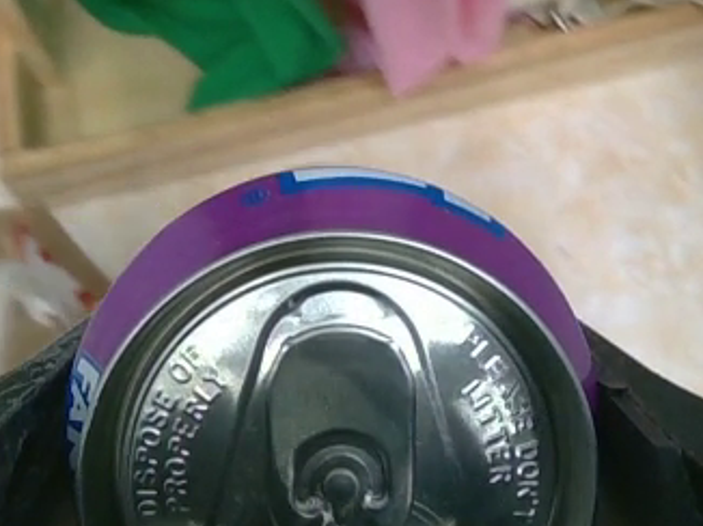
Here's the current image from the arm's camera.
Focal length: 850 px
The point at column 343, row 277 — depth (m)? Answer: 0.090 m
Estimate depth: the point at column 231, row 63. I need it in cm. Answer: 54.9 cm
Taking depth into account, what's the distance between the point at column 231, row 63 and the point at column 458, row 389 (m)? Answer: 0.487 m
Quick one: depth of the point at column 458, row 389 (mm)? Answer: 92 mm
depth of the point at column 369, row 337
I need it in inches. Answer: 3.6 in
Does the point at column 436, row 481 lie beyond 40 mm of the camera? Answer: Yes
